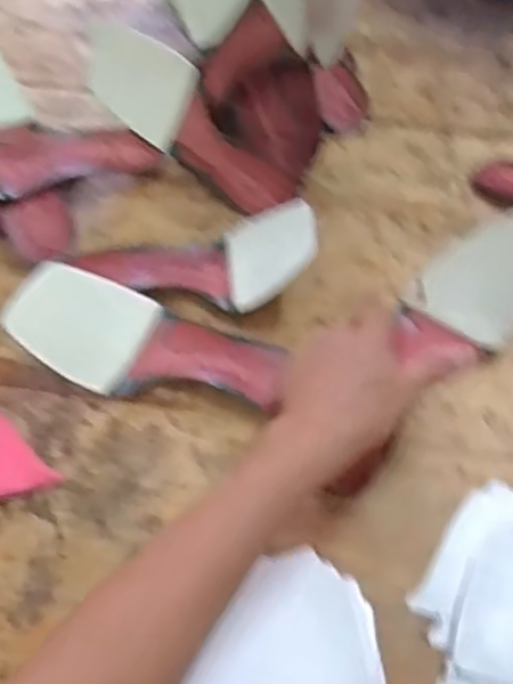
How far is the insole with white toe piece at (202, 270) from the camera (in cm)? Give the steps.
Endpoints: (71, 264), (308, 204)
Physical size ≈ 20.6 cm
Size in pixels = sqrt((308 - 71)^2 + (264 - 204)^2) = 244 px
Focal length ≈ 720 px
Distance = focal length * physical size / size in pixels = 720 * 20.6 / 244 = 60.8 cm
